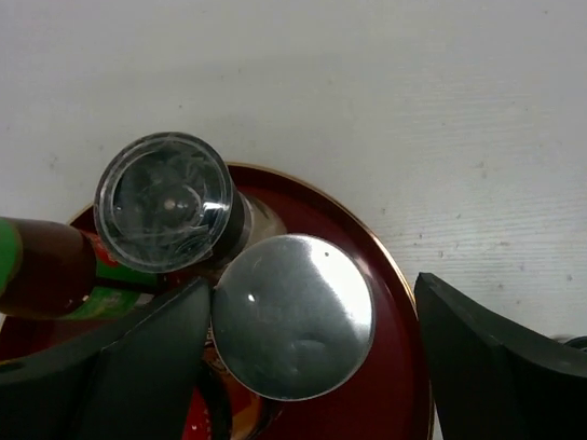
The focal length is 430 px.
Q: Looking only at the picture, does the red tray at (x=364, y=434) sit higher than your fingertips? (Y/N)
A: N
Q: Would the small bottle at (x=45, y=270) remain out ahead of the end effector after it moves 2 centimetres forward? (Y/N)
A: Y
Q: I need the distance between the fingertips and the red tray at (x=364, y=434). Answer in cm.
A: 17.1
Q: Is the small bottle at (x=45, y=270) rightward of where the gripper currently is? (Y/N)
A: N
